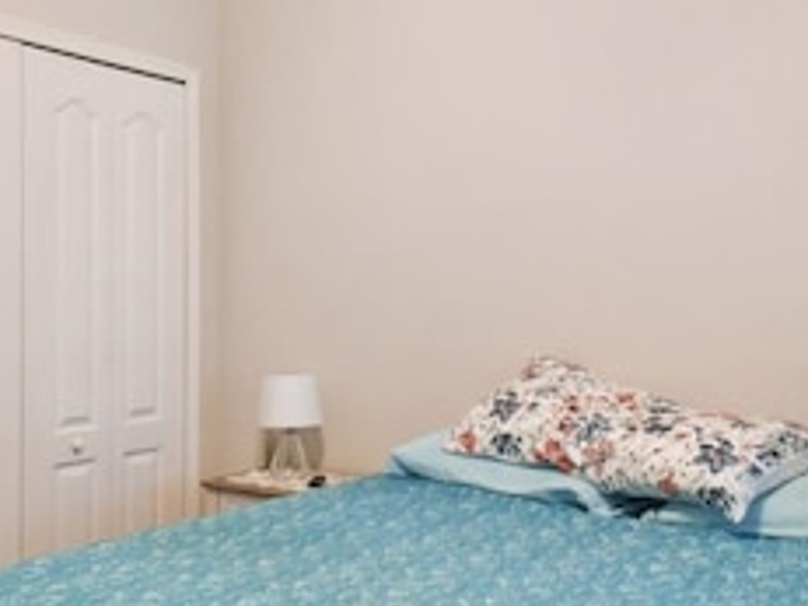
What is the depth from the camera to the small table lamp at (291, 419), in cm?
324.4
